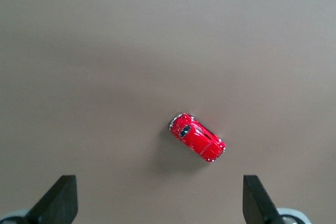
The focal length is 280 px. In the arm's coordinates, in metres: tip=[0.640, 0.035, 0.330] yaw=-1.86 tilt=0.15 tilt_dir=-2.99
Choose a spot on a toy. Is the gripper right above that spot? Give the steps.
Toy: at (197, 137)
Spot straight below the gripper: (159, 67)
Offset right in the image ~ 0.062 m
Offset up in the image ~ -0.121 m
Image right, in the arm's axes = (cos(yaw), sin(yaw)) = (cos(-1.86), sin(-1.86)) = (-0.285, -0.958)
Image up, in the arm's axes = (-sin(yaw), cos(yaw)) = (0.958, -0.285)
Move = offset right * image right + offset up * image up = 0.062 * (-0.285, -0.958) + (-0.121) * (0.958, -0.285) = (-0.134, -0.025) m
Target = tip + move = (0.640, 0.035) + (-0.134, -0.025) = (0.506, 0.010) m
Distance to move = sqrt((-0.134)**2 + (-0.025)**2) = 0.136 m
Lined up (within 0.02 m)? 0.136 >= 0.02, so no
